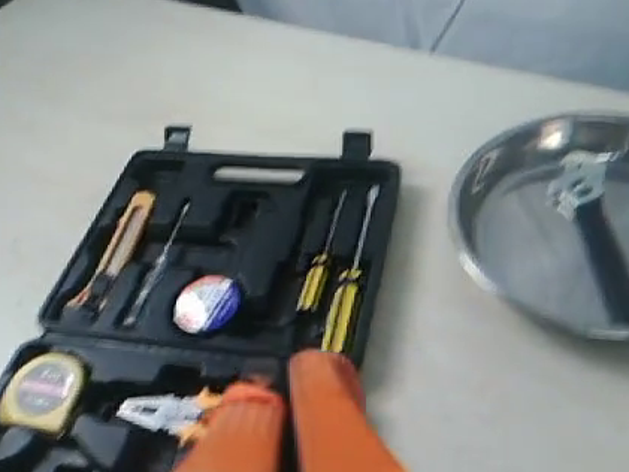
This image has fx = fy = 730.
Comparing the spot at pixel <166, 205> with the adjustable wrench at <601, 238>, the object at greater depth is the spot at pixel <166, 205>.
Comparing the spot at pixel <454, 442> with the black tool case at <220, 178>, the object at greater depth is the black tool case at <220, 178>.
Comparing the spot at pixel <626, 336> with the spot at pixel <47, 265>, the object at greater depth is the spot at pixel <47, 265>.
